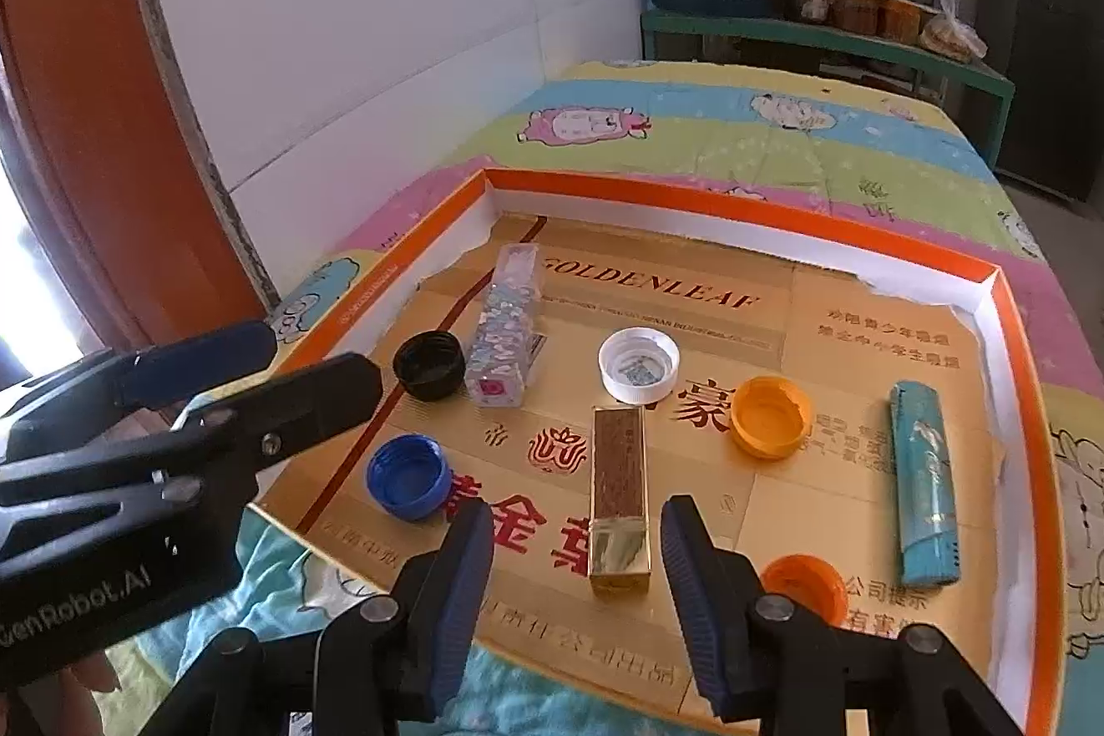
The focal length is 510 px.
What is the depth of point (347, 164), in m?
0.32
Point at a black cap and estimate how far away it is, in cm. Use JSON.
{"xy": [430, 362], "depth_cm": 20.9}
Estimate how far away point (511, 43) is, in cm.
47.1
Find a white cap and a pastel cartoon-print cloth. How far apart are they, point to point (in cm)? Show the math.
White cap: at (639, 362), depth ≈ 19.7 cm
Pastel cartoon-print cloth: at (796, 145), depth ≈ 36.3 cm
Gap across the image ≈ 24.0 cm
Depth gap = 36.3 − 19.7 = 16.6 cm
Total distance = √(gap across the image² + depth gap²) = √(24.0² + 16.6²) = 29.2 cm
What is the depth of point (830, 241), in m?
0.23
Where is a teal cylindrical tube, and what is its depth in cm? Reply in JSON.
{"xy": [927, 484], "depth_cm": 14.5}
